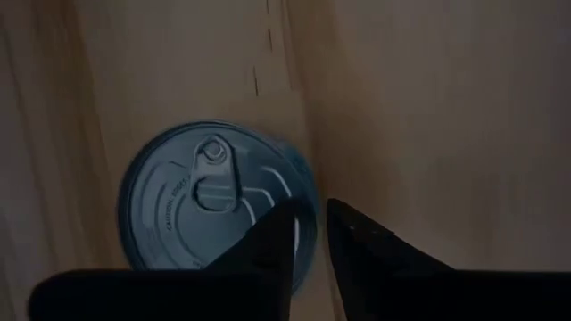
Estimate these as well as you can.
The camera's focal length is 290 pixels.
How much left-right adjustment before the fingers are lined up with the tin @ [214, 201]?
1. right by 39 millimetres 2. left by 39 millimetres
2.
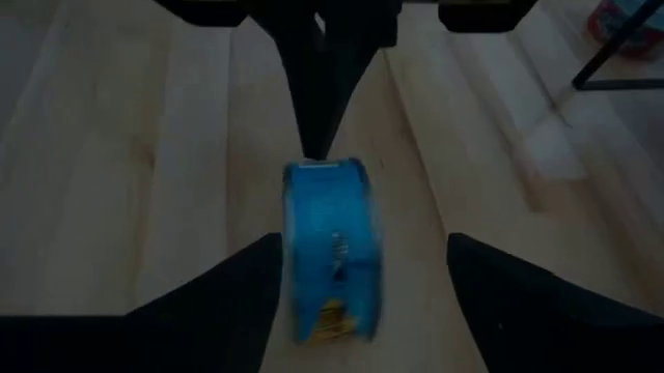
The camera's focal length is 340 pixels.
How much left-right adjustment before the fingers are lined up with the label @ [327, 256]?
left by 13 millimetres
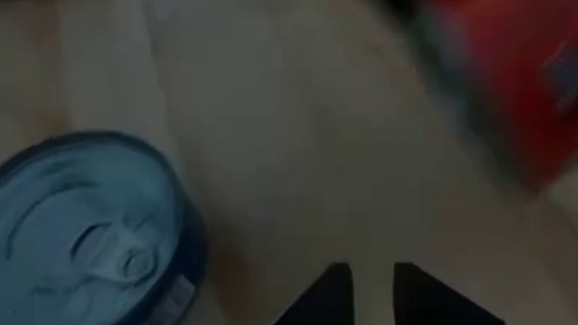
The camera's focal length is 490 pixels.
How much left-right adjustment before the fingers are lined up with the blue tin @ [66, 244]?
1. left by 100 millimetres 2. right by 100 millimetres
1.
